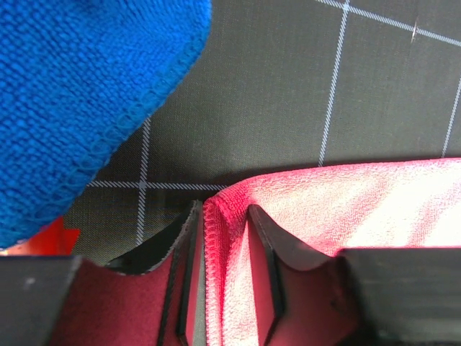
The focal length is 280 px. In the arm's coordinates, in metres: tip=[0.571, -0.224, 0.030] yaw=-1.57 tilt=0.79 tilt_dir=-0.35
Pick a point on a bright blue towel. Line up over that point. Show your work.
Bright blue towel: pixel (88, 66)
Going straight down, the gripper lands at: (224, 209)
Error right in the image: about -0.053 m
Error up in the image: about 0.053 m
Image right, in the arm's axes = (cos(yaw), sin(yaw)) = (cos(-1.57), sin(-1.57)) = (0.001, -1.000)
Image up, in the arm's axes = (-sin(yaw), cos(yaw)) = (1.000, 0.001)
Move = error right * image right + error up * image up = -0.053 * (0.001, -1.000) + 0.053 * (1.000, 0.001) = (0.053, 0.053) m
Target = tip + move = (0.571, -0.224) + (0.053, 0.053) = (0.624, -0.171) m
Length of the move = sqrt(0.053^2 + 0.053^2) = 0.075 m
Already lined up (within 0.02 m)? 0.075 >= 0.02, so no
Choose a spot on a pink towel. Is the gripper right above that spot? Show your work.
Pink towel: pixel (402, 205)
Going straight down, the gripper lands at: (224, 209)
Error right in the image: about 0.127 m
Error up in the image: about -0.008 m
Image right, in the arm's axes = (cos(yaw), sin(yaw)) = (cos(-1.57), sin(-1.57)) = (0.001, -1.000)
Image up, in the arm's axes = (-sin(yaw), cos(yaw)) = (1.000, 0.001)
Move = error right * image right + error up * image up = 0.127 * (0.001, -1.000) + (-0.008) * (1.000, 0.001) = (-0.008, -0.127) m
Target = tip + move = (0.571, -0.224) + (-0.008, -0.127) = (0.563, -0.351) m
Length of the move = sqrt((-0.008)^2 + (-0.127)^2) = 0.127 m
Lined up (within 0.02 m)? 0.127 >= 0.02, so no
